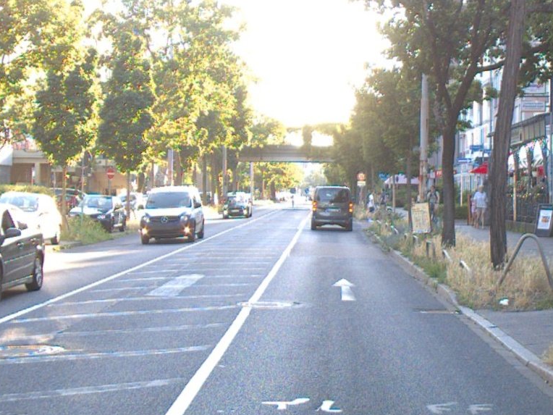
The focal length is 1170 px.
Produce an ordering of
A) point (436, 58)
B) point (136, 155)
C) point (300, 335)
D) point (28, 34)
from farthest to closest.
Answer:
point (136, 155) → point (28, 34) → point (436, 58) → point (300, 335)

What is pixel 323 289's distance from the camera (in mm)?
20177

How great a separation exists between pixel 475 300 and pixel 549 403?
28.5ft

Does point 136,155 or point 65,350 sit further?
point 136,155

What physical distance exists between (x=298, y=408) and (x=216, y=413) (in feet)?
2.24

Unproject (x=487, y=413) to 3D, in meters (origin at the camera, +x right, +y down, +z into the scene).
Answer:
(1.52, 1.41, 8.37)

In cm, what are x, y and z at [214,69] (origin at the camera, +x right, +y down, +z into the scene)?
(-365, -777, 6974)

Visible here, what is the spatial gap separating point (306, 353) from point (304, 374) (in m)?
1.38

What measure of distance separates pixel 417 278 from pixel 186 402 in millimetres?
15266

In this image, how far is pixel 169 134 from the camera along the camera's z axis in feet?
211

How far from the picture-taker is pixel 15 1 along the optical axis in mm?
32633

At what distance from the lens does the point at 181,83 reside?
2744 inches

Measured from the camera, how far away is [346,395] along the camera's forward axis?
29.7 feet

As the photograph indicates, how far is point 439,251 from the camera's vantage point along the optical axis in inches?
1067

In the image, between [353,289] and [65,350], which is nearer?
[65,350]

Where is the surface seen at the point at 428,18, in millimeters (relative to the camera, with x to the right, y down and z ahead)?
(3419, -4037, 26016)

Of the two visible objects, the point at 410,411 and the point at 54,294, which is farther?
the point at 54,294

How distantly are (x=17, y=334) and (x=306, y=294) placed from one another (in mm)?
6959

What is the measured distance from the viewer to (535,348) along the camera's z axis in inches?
477

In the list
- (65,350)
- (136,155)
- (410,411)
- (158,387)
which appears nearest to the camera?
(410,411)

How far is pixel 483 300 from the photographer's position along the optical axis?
17243mm

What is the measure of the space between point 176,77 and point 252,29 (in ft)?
20.3

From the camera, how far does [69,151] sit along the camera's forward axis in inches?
1604
